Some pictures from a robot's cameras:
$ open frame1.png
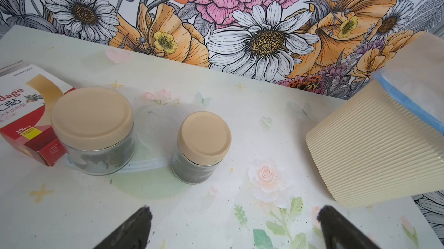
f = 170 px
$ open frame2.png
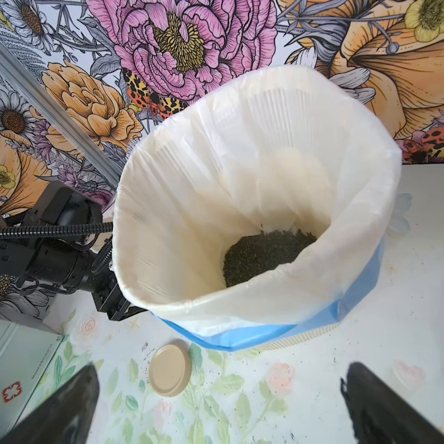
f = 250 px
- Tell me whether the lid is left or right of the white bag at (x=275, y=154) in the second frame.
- Left
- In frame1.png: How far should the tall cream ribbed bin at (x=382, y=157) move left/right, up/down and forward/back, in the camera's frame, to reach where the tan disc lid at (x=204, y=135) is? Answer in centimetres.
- Left: 32.4 cm; up: 4.4 cm; back: 6.4 cm
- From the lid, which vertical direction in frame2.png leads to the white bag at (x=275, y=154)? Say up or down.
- Up
